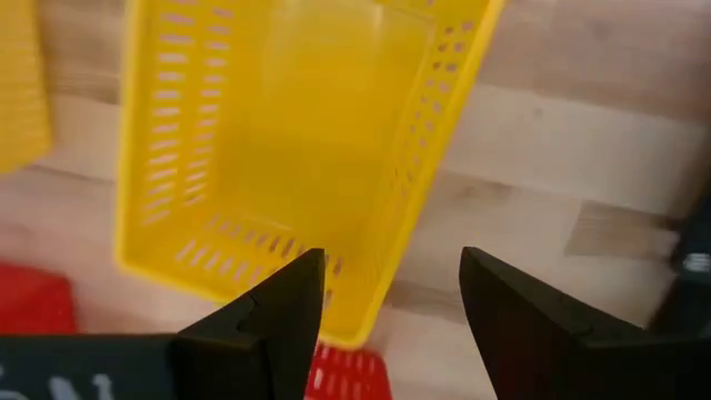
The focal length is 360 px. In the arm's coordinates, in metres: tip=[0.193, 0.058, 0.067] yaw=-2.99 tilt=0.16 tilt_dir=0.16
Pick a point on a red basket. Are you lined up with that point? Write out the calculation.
Red basket: at (349, 372)
Spot straight below the gripper: (398, 220)
Offset right in the picture ≈ -0.027 m
Offset up in the picture ≈ -0.115 m
Picture right, in the arm's axes = (cos(yaw), sin(yaw)) = (cos(-2.99), sin(-2.99)) = (-0.989, -0.151)
Picture up, in the arm's axes = (-sin(yaw), cos(yaw)) = (0.151, -0.989)
Move = offset right · picture right + offset up · picture up = -0.027 · (-0.989, -0.151) + (-0.115) · (0.151, -0.989) = (0.009, 0.118) m
New position = tip + move = (0.193, 0.058) + (0.009, 0.118) = (0.202, 0.176) m
Length of the move = √(0.009² + 0.118²) = 0.118 m
Lined up (within 0.02 m)? 0.118 ≥ 0.02, so no
